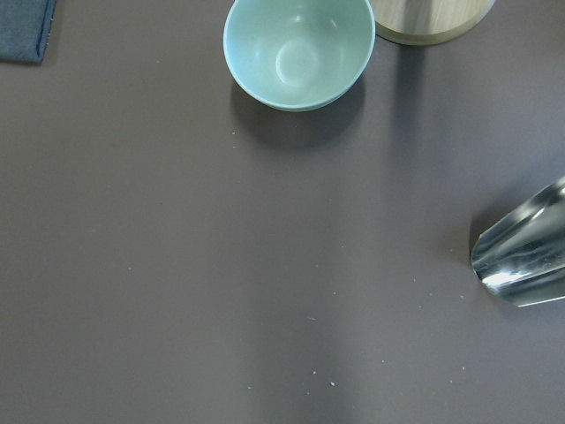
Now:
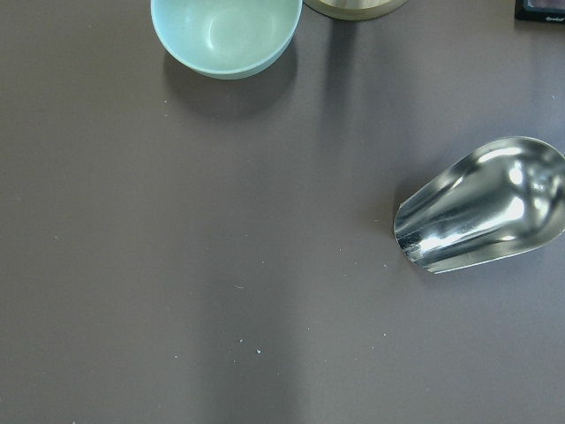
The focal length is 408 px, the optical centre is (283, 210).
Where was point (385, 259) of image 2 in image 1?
[462, 290]
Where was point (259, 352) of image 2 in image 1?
[332, 384]
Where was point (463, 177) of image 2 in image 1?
[544, 208]
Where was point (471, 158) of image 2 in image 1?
[555, 188]
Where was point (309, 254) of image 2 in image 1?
[382, 285]
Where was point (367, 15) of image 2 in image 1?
[436, 40]
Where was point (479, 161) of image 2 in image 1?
[562, 192]
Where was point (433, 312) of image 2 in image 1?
[514, 345]
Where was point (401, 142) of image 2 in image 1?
[475, 169]
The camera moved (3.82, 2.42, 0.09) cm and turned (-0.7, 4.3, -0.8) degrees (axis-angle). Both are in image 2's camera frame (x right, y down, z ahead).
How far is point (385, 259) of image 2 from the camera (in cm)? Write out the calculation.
Same point in image 1: (462, 290)
Lens distortion: small
With the camera's turn undone = (462, 290) rotated by (0.7, -4.3, 0.8) degrees = (425, 285)
Disparity in x = 425 − 385 = 40 px
Pixels from centre = 425 − 283 = 142 px
Depth = (focal length × move right − pixels from centre × move ahead) / disparity = (408 × 3.82 − 142 × 0.09) / 40 = (1558.56 − 12.78) / 40 = 1545.78 / 40 = 38.6 cm
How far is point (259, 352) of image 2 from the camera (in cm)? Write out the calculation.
Same point in image 1: (332, 384)
Lens distortion: small
With the camera's turn undone = (332, 384) rotated by (0.7, -4.3, 0.8) degrees = (299, 378)
Disparity in x = 299 − 259 = 40 px
Pixels from centre = 299 − 283 = 16 px
Depth = (focal length × move right − pixels from centre × move ahead) / disparity = (408 × 3.82 − 16 × 0.09) / 40 = (1558.56 − 1.44) / 40 = 1557.12 / 40 = 38.9 cm
